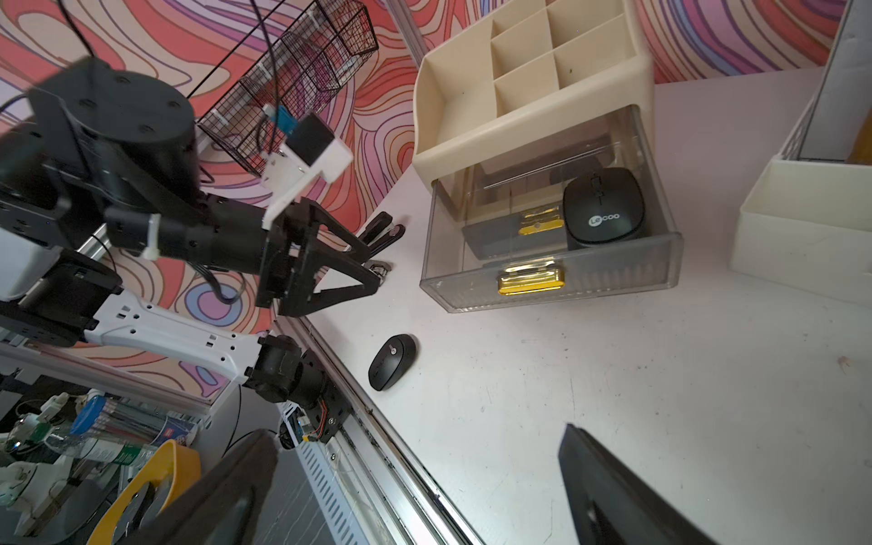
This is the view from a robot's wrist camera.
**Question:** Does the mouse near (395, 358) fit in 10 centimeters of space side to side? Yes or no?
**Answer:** yes

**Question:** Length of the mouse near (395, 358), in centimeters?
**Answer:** about 10.0 centimeters

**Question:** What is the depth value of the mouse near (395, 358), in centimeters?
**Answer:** about 49.4 centimeters

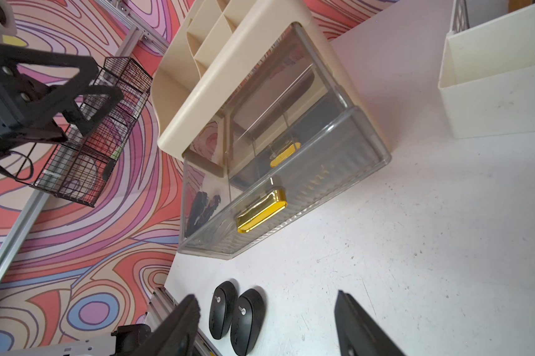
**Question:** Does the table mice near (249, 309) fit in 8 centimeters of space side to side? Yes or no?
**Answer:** yes

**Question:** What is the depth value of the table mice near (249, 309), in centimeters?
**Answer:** about 35.9 centimeters

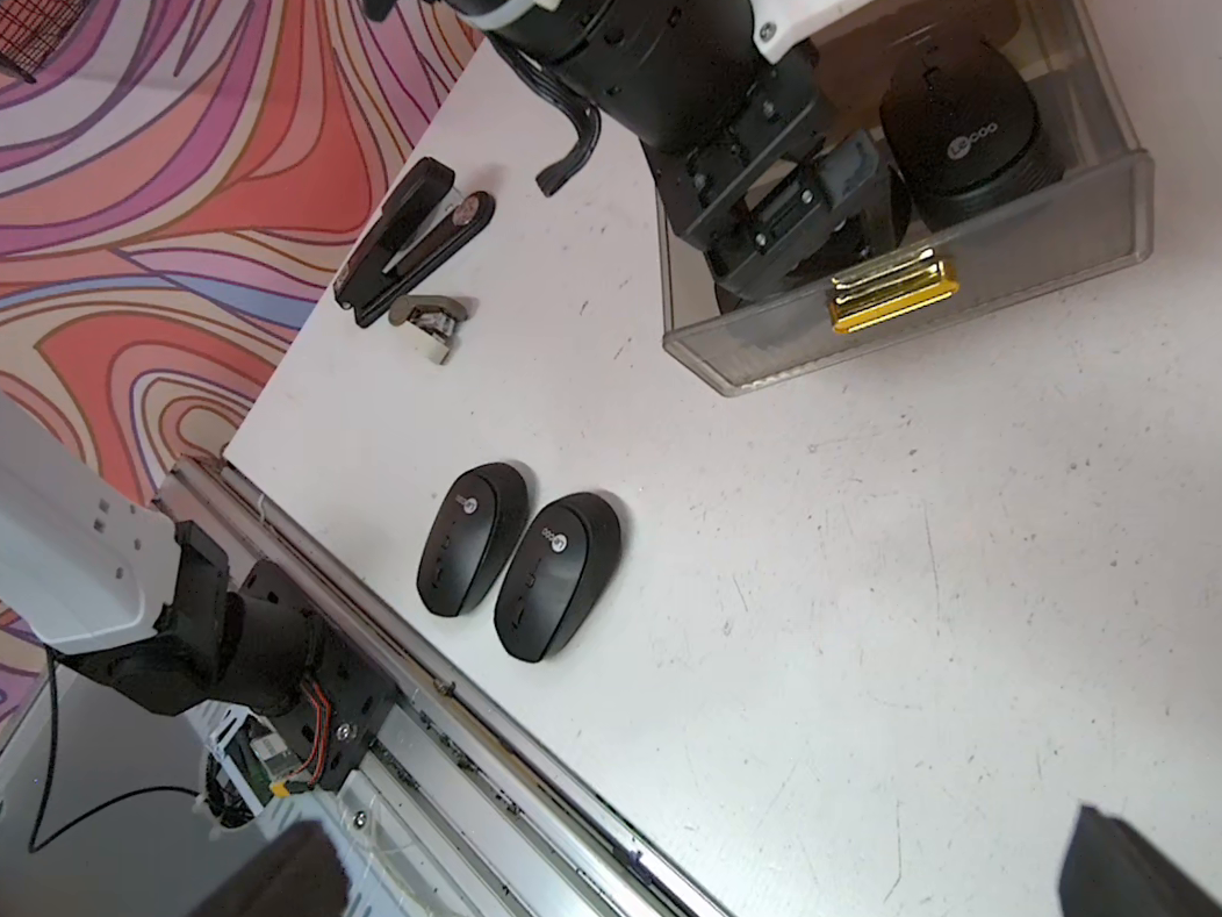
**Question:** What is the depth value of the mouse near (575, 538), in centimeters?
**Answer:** about 44.8 centimeters

